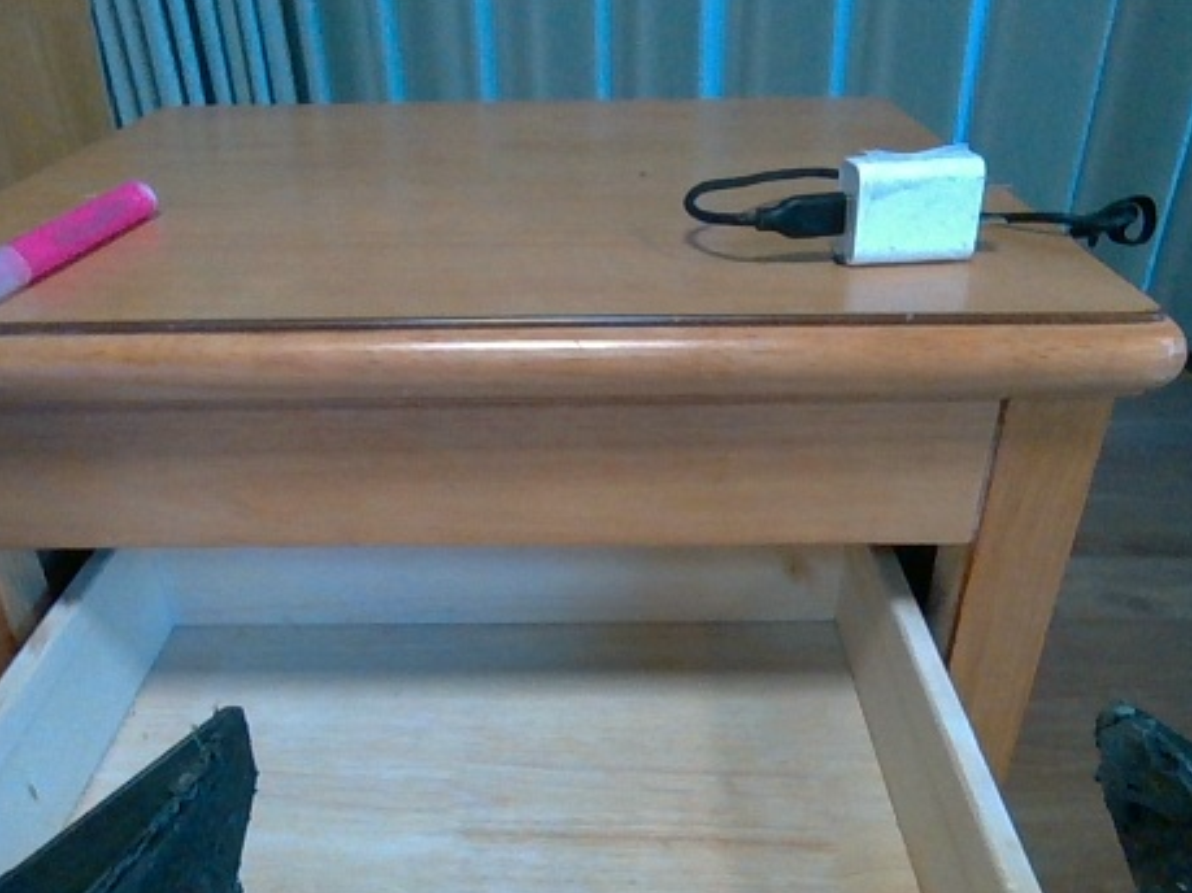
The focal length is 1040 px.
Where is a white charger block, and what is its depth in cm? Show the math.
Pixel: (912, 203)
Endpoints: (847, 205), (980, 205)
Size in pixels = 980 − 847 = 133 px
Real size ≈ 4.8 cm
Distance = focal length × real size / size in pixels = 1040 × 4.8 / 133 = 37.5 cm
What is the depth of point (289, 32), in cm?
120.1
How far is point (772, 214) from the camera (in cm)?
36.9
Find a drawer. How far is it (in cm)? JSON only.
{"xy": [629, 829], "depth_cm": 40.8}
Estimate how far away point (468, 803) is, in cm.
42.0
